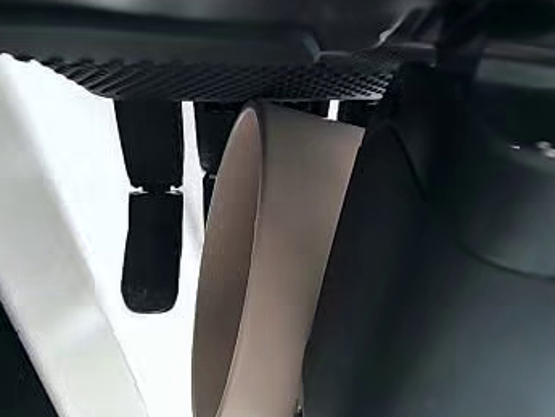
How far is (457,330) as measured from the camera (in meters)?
0.063

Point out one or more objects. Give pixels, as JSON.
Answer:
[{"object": "cup", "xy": [258, 276]}]

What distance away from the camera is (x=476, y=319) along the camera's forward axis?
62 millimetres

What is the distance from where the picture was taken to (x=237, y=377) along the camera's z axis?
3.66 inches

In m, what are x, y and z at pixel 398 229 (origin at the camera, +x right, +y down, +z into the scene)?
(0.016, 0.003, 0.064)

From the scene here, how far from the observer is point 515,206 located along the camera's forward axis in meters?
0.054

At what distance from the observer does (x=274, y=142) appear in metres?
0.102

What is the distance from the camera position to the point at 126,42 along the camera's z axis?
0.060 meters

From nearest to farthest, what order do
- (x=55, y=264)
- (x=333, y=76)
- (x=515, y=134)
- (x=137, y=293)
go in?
(x=515, y=134) < (x=333, y=76) < (x=137, y=293) < (x=55, y=264)

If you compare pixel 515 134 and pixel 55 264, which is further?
pixel 55 264

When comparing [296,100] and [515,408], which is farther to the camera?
[296,100]

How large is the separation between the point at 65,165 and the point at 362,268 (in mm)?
173

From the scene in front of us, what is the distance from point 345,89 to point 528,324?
0.196 ft

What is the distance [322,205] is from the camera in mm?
96

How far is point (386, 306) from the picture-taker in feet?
0.220

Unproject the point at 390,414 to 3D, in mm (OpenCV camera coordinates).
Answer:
(16, 29, 71)

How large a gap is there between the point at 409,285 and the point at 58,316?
8.02 inches

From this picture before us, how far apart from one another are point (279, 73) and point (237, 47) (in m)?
0.026
